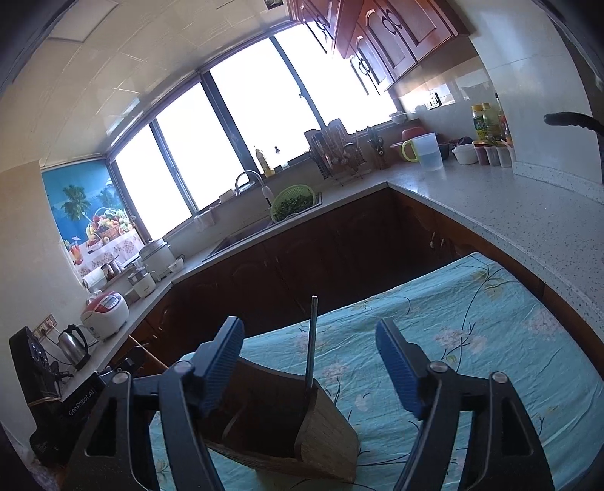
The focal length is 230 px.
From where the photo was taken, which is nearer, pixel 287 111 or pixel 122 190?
pixel 287 111

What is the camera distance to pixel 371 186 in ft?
3.400

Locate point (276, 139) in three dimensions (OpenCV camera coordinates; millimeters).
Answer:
(-224, -900, 1574)

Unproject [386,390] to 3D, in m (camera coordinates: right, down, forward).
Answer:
(0.103, 0.169, 0.252)

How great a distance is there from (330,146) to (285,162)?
426 mm

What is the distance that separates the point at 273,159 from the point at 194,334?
132.0cm

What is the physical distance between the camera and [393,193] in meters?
1.003

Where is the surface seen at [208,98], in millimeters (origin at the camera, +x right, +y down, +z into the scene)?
(-799, -1305, 1437)

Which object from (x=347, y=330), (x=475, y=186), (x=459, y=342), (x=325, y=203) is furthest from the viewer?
(x=325, y=203)

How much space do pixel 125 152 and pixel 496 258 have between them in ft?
8.889

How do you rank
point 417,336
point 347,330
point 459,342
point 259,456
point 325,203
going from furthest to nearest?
point 325,203 > point 347,330 > point 417,336 > point 459,342 > point 259,456

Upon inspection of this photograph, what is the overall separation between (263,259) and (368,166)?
85.9 centimetres

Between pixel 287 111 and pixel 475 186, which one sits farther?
pixel 287 111

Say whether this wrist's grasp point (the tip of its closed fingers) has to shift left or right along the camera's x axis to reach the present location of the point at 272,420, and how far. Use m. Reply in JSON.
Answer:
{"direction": "left", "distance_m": 0.032}

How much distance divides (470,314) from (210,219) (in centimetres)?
173.7

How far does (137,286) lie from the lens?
4.120ft

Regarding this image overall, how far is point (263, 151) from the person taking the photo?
1551 millimetres

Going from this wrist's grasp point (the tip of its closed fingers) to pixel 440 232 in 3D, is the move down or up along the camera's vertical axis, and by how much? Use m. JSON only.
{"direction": "up", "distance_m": 0.120}

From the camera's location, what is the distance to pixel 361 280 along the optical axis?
124.4 cm

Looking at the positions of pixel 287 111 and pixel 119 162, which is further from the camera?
pixel 119 162

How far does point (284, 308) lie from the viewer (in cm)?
134.0

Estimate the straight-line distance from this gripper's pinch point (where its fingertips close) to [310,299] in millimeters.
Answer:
1194

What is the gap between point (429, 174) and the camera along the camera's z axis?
810 millimetres

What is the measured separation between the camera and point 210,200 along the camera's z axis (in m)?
1.814

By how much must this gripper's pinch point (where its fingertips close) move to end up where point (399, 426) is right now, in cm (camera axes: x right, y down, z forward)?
(10.4, 15.4, 6.9)

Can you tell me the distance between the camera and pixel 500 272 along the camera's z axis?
0.983 feet

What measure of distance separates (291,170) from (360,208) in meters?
0.670
